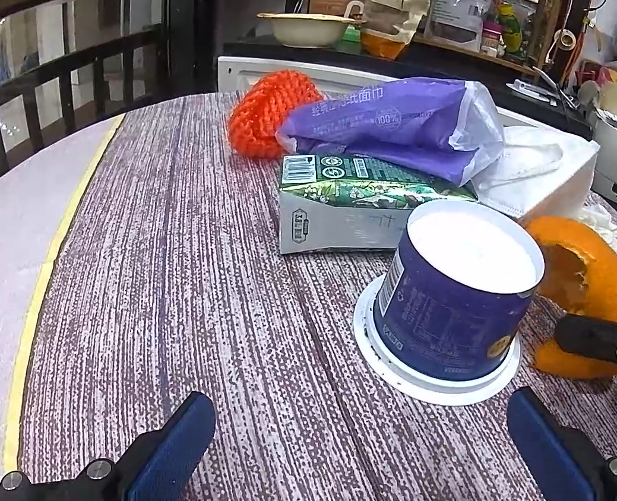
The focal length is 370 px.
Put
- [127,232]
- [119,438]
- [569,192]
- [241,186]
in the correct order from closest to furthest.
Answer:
[119,438] → [569,192] → [127,232] → [241,186]

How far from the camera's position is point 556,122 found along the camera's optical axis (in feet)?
1.688

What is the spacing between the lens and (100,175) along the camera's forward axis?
299 millimetres

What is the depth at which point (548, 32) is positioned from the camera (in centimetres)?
60.7

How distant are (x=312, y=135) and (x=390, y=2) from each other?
56.3 centimetres

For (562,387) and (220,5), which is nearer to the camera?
(562,387)

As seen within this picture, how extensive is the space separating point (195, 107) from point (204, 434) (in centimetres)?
43.3

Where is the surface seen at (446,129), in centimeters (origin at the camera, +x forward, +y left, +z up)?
(18.2, -7.3, 6.8)

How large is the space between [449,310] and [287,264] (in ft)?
0.347

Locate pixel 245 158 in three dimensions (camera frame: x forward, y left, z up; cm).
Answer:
(31.7, 5.7, 8.2)

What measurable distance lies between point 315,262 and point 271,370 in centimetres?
7.7

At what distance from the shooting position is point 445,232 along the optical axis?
0.144m

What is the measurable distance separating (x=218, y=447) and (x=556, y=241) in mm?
175

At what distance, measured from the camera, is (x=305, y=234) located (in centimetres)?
20.2

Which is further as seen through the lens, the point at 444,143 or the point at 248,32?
the point at 248,32

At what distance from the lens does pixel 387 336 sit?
0.533 feet

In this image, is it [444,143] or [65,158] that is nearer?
[444,143]

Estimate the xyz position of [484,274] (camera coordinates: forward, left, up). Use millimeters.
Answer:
(127, -67, -8)

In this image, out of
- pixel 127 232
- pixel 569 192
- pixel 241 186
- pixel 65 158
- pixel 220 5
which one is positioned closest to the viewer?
pixel 569 192

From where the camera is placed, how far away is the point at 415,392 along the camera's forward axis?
15.0cm

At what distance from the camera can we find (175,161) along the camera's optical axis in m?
0.314

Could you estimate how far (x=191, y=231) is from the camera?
23.4 cm

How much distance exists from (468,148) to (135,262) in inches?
8.09
